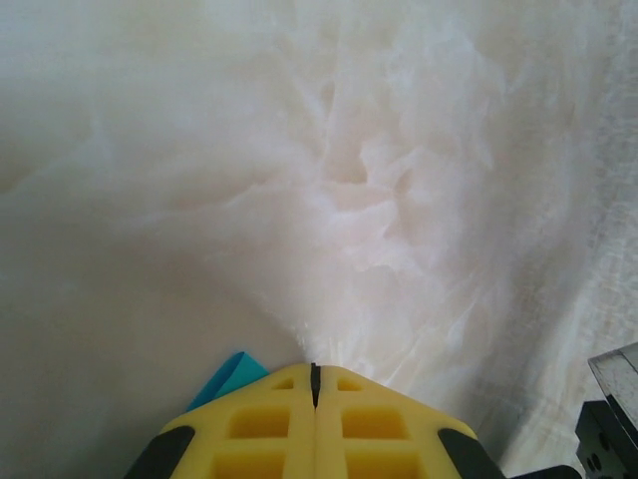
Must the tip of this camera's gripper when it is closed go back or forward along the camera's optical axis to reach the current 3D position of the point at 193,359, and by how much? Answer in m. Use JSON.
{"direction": "back", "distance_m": 0.019}

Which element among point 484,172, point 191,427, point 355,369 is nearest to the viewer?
point 191,427

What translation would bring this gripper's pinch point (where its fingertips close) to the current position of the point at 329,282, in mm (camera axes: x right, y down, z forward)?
(3, -25, 2)

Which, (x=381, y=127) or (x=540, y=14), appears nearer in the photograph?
(x=381, y=127)

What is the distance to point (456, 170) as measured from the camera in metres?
0.126

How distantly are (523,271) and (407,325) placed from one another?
8.9 centimetres

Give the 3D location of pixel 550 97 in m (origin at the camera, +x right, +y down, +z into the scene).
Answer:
(0.103, -0.063, 0.168)

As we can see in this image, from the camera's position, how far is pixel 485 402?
17.2 centimetres

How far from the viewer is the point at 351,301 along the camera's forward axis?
10.2cm

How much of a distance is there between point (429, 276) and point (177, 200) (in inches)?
3.36

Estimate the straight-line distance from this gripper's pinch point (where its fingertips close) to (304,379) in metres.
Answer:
0.013

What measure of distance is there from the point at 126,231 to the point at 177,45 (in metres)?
0.031

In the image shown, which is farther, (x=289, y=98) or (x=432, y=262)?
(x=432, y=262)

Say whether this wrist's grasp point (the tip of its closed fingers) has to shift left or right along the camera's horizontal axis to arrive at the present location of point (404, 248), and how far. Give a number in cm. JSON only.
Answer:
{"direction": "right", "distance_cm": 2.6}

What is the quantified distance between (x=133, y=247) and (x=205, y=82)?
3.1cm

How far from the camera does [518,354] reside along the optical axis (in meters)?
0.191

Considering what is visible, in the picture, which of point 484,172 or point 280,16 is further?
point 484,172

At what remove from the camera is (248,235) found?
3.08 inches

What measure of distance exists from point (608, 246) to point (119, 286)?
325 mm

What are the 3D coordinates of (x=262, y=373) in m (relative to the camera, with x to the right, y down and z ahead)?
(-0.011, 0.028, 0.085)

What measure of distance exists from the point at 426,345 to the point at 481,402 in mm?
64

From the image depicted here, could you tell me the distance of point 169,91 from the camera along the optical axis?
0.064 m

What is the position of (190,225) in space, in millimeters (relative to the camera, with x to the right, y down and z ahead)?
(-22, -3, 70)

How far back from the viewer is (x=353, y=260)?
0.100 meters

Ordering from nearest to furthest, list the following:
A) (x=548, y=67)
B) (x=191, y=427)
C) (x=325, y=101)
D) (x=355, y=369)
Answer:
(x=191, y=427) → (x=325, y=101) → (x=355, y=369) → (x=548, y=67)

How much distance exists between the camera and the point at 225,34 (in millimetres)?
69

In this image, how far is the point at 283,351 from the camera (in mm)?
89
